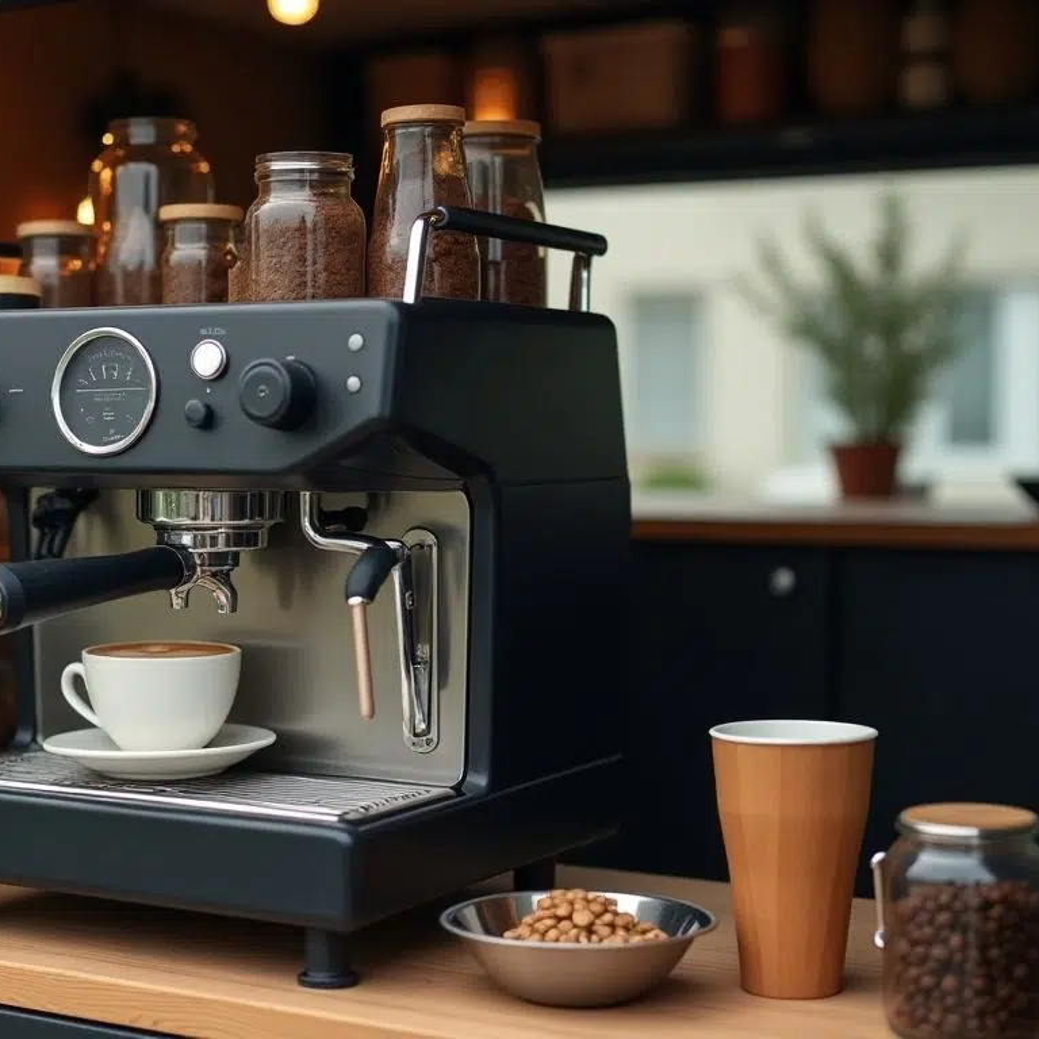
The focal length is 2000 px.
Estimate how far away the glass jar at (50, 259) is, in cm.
169.4
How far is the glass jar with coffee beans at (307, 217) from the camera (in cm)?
142.0
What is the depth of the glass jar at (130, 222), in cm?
166.2
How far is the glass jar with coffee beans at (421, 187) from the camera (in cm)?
143.6
